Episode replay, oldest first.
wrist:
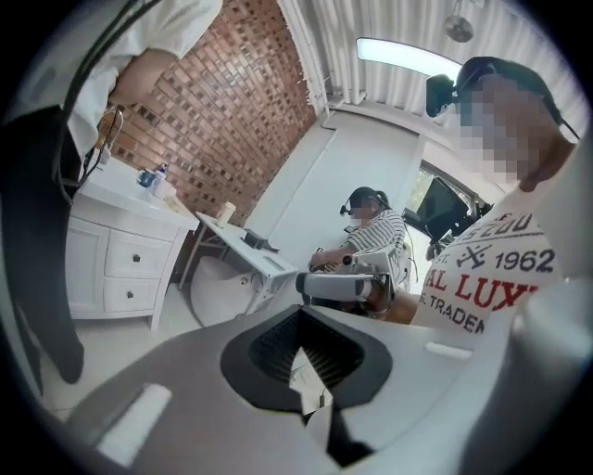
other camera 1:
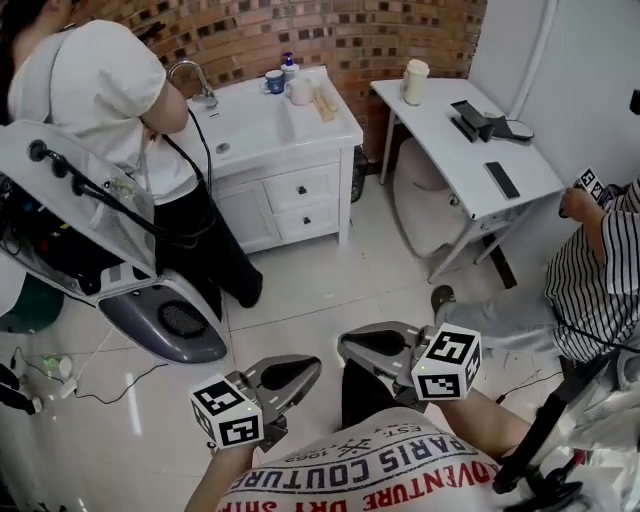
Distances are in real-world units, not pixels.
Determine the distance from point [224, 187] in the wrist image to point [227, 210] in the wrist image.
approximately 0.37 meters
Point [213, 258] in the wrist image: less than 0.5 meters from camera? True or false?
false
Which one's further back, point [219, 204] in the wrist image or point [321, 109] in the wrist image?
point [321, 109] in the wrist image
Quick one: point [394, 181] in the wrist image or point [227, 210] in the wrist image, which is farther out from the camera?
point [394, 181] in the wrist image
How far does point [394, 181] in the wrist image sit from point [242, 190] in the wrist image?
approximately 1.59 meters
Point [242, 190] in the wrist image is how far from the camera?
approximately 1.37 meters
